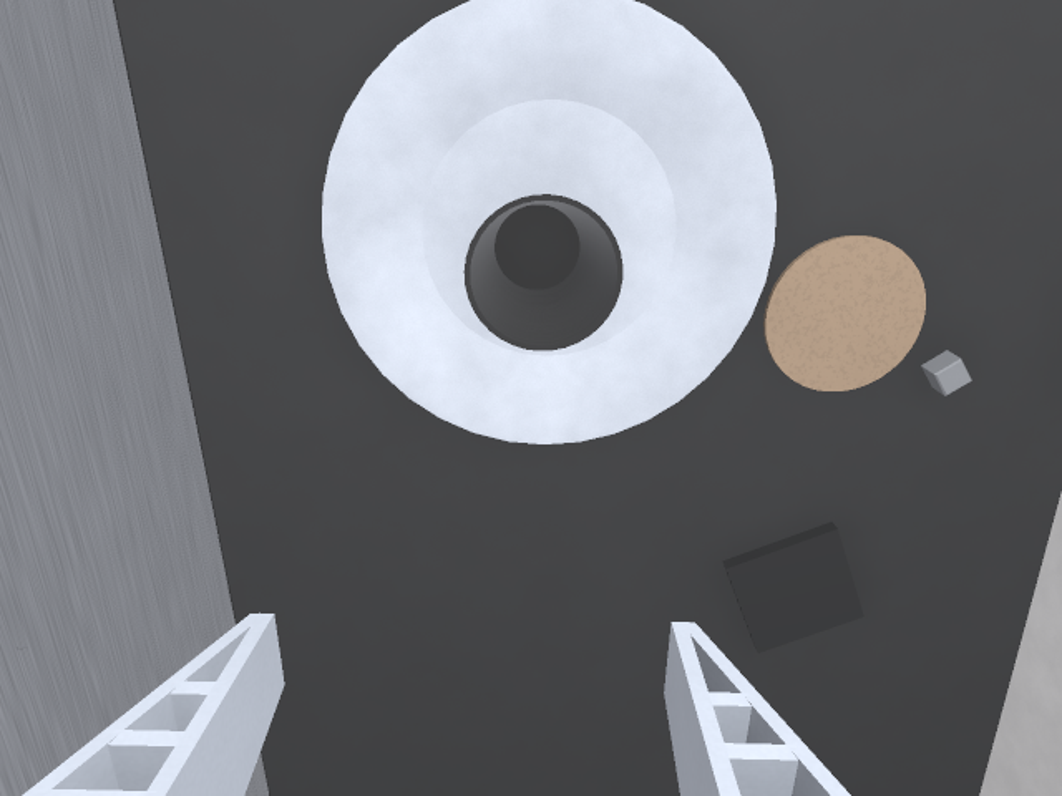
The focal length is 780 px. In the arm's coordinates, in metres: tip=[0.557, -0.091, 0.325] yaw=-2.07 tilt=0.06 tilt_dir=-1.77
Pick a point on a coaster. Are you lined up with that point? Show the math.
Coaster: at (845, 312)
Spot straight below the gripper: (490, 242)
Error right in the image ≈ 0.224 m
Error up in the image ≈ -0.048 m
Image right, in the arm's axes = (cos(yaw), sin(yaw)) = (cos(-2.07), sin(-2.07)) = (-0.479, -0.878)
Image up, in the arm's axes = (-sin(yaw), cos(yaw)) = (0.878, -0.479)
Move = error right × image right + error up × image up = 0.224 × (-0.479, -0.878) + (-0.048) × (0.878, -0.479) = (-0.149, -0.174) m
Target = tip + move = (0.557, -0.091) + (-0.149, -0.174) = (0.408, -0.265) m
Distance to move = √((-0.149)² + (-0.174)²) = 0.229 m
Lined up (within 0.02 m)? 0.229 ≥ 0.02, so no
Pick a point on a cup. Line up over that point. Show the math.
Cup: at (543, 272)
Spot straight below the gripper: (490, 242)
Error right in the image ≈ 0.032 m
Error up in the image ≈ -0.021 m
Image right, in the arm's axes = (cos(yaw), sin(yaw)) = (cos(-2.07), sin(-2.07)) = (-0.479, -0.878)
Image up, in the arm's axes = (-sin(yaw), cos(yaw)) = (0.878, -0.479)
Move = error right × image right + error up × image up = 0.032 × (-0.479, -0.878) + (-0.021) × (0.878, -0.479) = (-0.034, -0.018) m
Target = tip + move = (0.557, -0.091) + (-0.034, -0.018) = (0.523, -0.109) m
Distance to move = √((-0.034)² + (-0.018)²) = 0.038 m
Lined up already (within 0.02 m)? 0.038 ≥ 0.02, so no
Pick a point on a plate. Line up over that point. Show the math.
Plate: at (576, 133)
Spot straight below the gripper: (490, 242)
Error right in the image ≈ 0.050 m
Error up in the image ≈ 0.059 m
Image right, in the arm's axes = (cos(yaw), sin(yaw)) = (cos(-2.07), sin(-2.07)) = (-0.479, -0.878)
Image up, in the arm's axes = (-sin(yaw), cos(yaw)) = (0.878, -0.479)
Move = error right × image right + error up × image up = 0.050 × (-0.479, -0.878) + 0.059 × (0.878, -0.479) = (0.028, -0.072) m
Target = tip + move = (0.557, -0.091) + (0.028, -0.072) = (0.585, -0.163) m
Distance to move = √(0.028² + (-0.072)²) = 0.077 m
Lined up already (within 0.02 m)? 0.077 ≥ 0.02, so no
